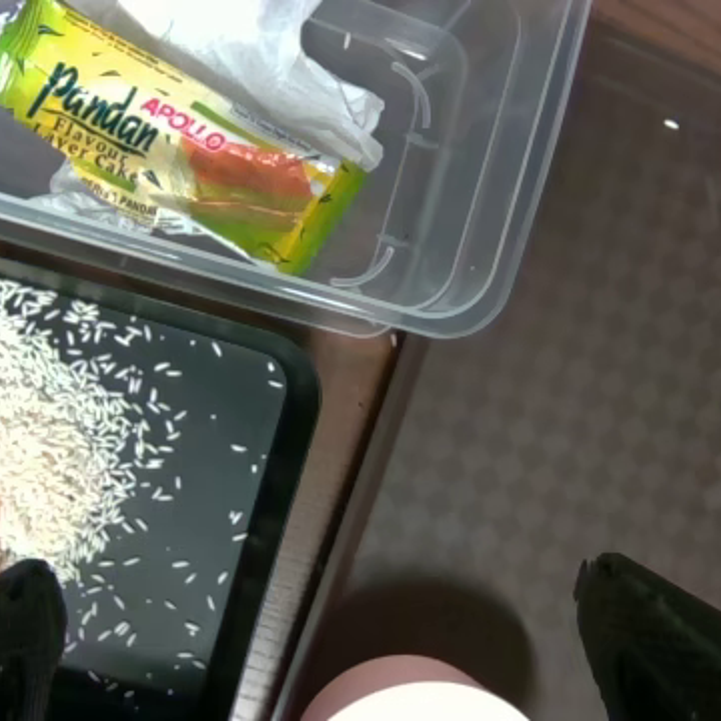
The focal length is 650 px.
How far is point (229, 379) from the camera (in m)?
0.287
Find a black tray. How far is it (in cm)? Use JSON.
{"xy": [251, 411], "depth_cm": 28.9}
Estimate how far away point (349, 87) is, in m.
0.259
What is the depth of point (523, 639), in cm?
30.9
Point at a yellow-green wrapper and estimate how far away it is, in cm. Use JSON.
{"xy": [171, 151], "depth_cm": 24.7}
